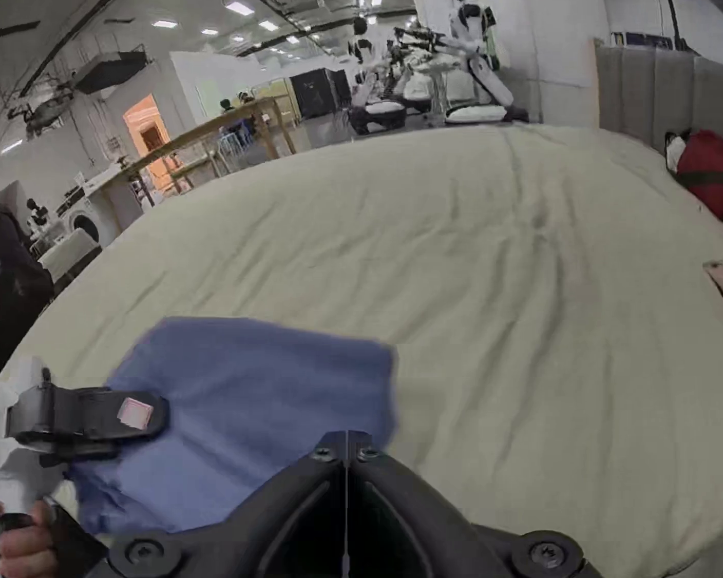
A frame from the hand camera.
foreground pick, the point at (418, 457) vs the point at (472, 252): the point at (418, 457)
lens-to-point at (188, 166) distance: 257 centimeters
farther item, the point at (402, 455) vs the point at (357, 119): the point at (357, 119)
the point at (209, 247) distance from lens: 48 centimeters
